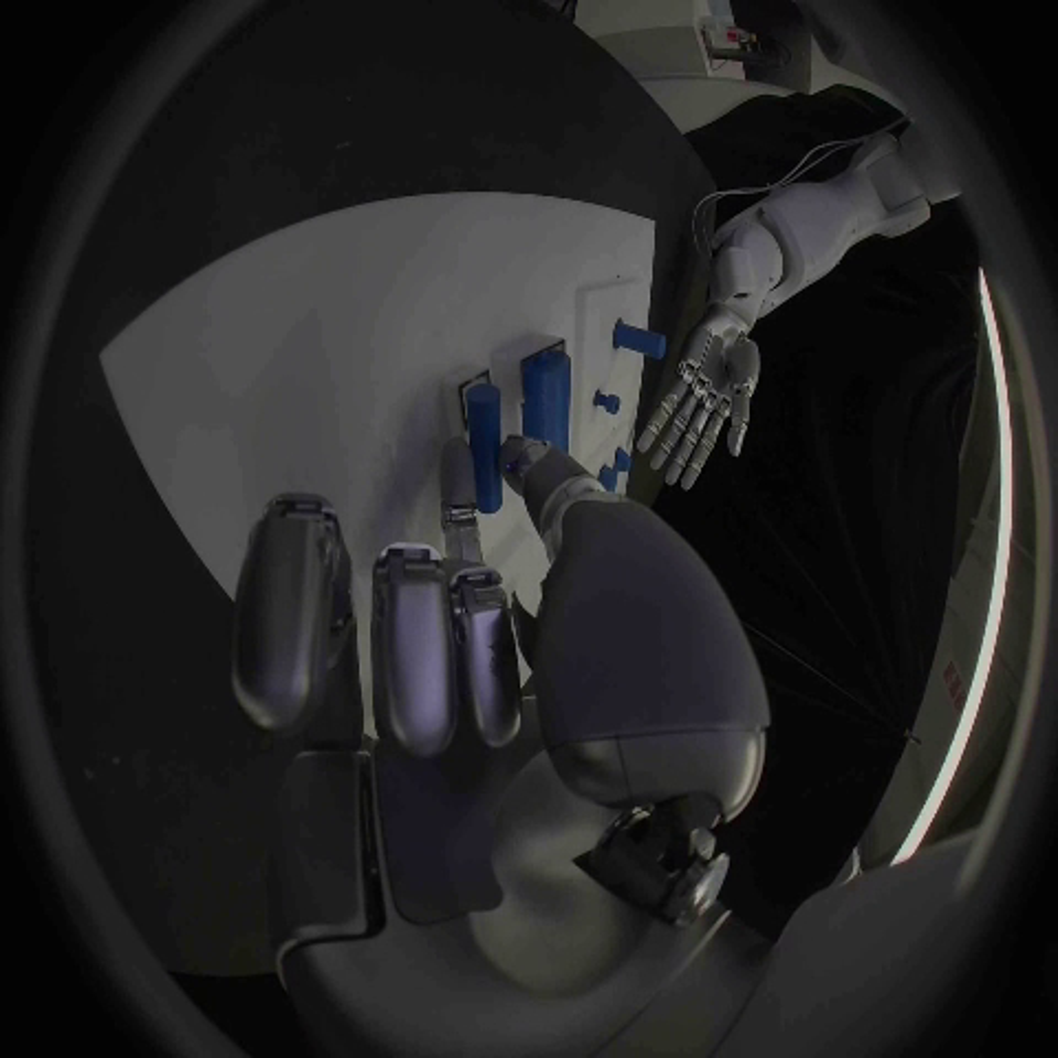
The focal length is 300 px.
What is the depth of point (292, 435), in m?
0.09
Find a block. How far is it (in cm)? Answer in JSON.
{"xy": [541, 382], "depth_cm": 15.1}
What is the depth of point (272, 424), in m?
0.08
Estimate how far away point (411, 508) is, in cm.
14.9
